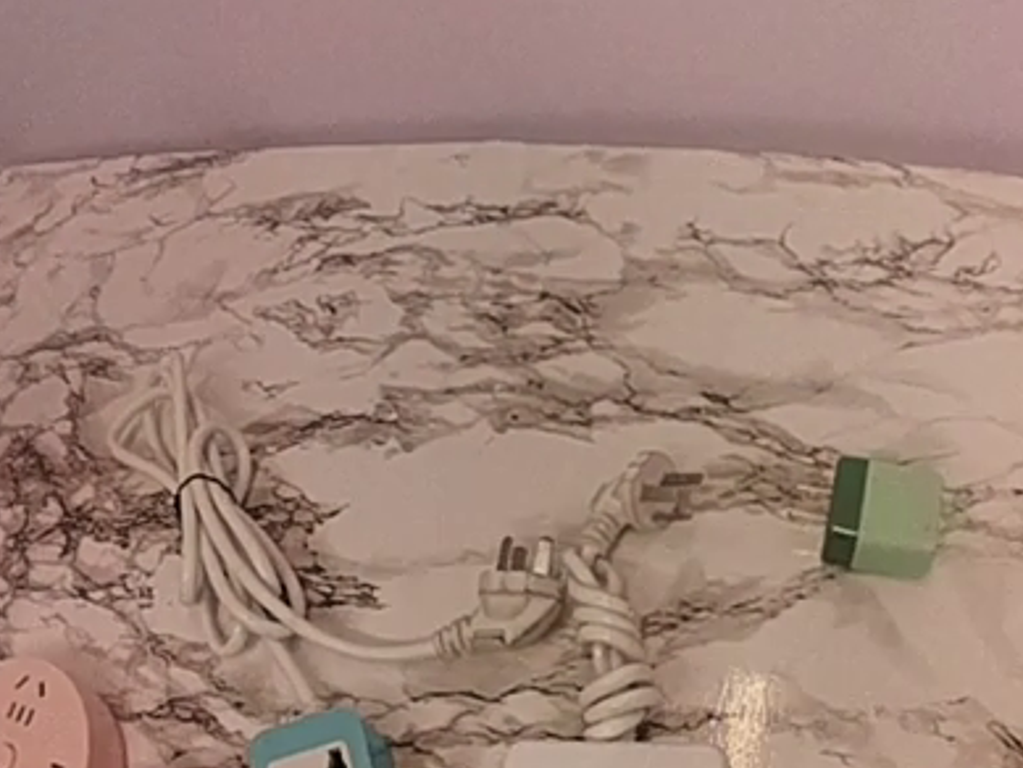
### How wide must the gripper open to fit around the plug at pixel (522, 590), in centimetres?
about 3.3 centimetres

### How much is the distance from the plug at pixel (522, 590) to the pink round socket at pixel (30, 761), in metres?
about 0.232 metres

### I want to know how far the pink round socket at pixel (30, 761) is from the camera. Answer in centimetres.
about 30.5 centimetres

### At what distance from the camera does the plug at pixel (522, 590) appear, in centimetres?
about 33.9 centimetres

